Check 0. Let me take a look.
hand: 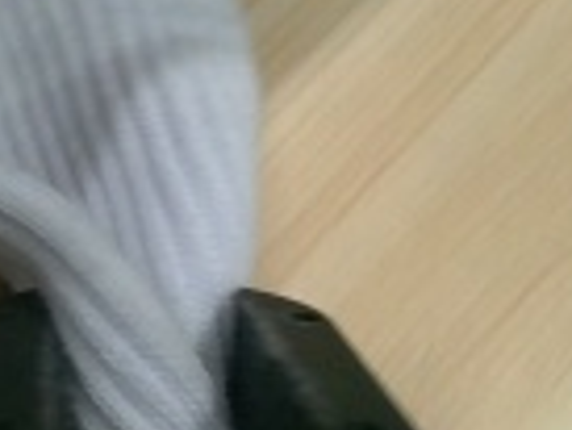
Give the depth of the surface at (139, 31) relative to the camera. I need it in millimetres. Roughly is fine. ~111 mm
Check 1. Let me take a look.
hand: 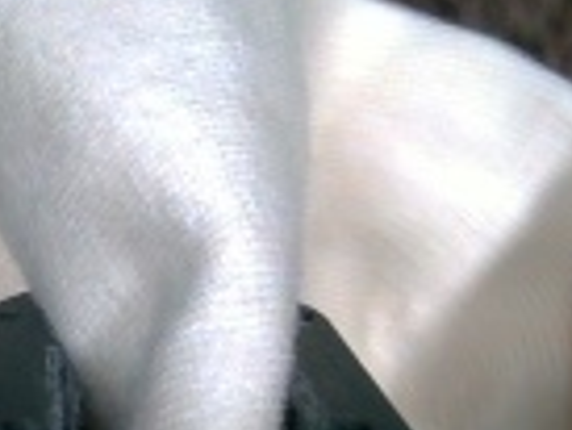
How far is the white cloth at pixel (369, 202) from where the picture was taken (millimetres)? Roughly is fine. ~104 mm
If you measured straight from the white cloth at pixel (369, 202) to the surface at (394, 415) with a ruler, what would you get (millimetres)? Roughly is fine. ~30 mm
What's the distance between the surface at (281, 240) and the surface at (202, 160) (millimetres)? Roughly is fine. ~10 mm
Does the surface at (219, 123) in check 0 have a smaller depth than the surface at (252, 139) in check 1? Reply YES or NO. NO
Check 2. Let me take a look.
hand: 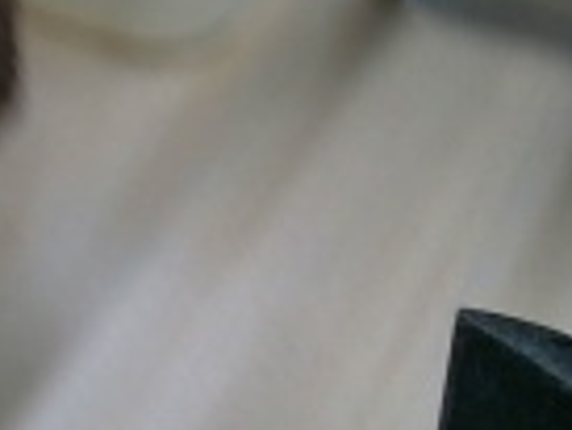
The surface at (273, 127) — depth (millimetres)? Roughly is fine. ~232 mm
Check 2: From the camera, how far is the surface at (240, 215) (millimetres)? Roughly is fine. ~213 mm
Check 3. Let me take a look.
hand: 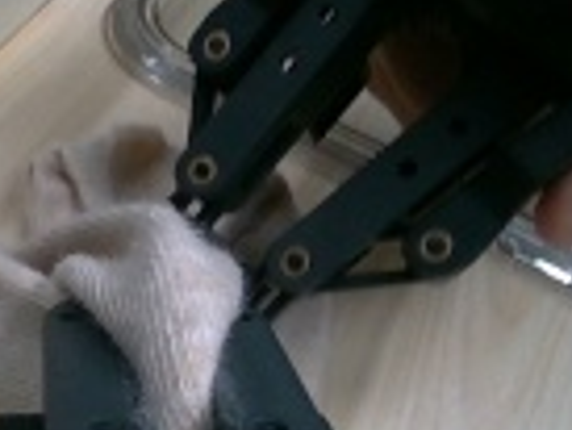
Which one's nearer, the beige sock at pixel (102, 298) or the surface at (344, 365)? the beige sock at pixel (102, 298)
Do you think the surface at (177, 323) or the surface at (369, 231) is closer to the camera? the surface at (177, 323)
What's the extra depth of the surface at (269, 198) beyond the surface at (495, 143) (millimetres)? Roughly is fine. ~49 mm
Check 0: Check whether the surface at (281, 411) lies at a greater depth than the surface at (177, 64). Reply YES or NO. NO
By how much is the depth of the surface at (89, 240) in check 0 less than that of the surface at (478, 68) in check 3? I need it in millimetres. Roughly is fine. 70 mm
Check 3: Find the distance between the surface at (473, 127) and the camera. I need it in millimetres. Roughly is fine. ~161 mm
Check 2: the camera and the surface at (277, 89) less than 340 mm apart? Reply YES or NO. YES
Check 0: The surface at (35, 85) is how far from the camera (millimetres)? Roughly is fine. ~110 mm
